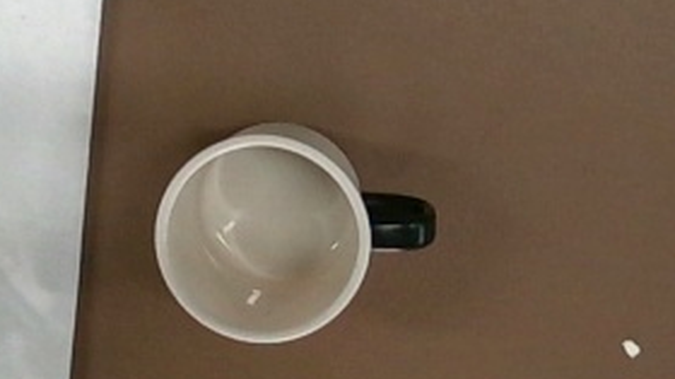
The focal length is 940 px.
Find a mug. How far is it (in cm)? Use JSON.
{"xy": [268, 230], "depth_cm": 49.6}
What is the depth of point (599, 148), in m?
0.489
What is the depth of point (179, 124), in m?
0.489
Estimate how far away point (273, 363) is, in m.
0.511
